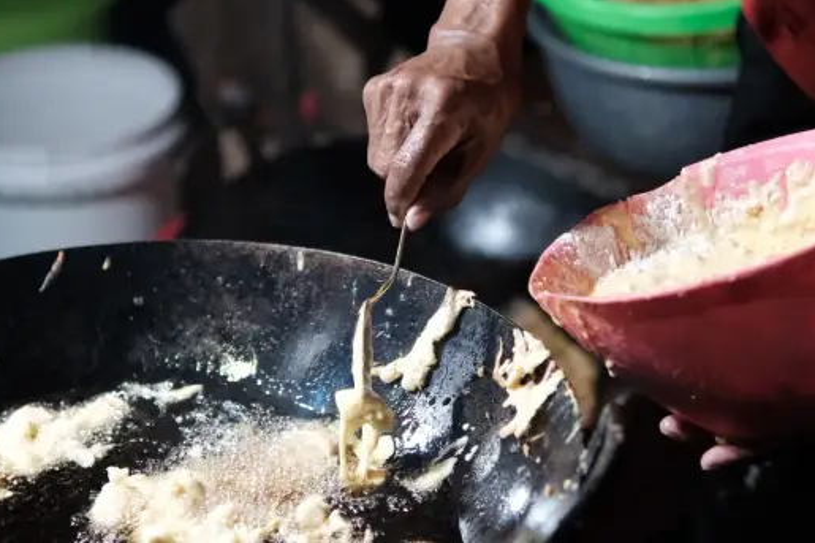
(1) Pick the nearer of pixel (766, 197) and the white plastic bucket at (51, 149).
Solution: Pixel (766, 197)
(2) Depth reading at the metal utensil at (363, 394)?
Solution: Approx. 1.32 m
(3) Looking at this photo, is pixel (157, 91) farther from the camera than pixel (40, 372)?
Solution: Yes
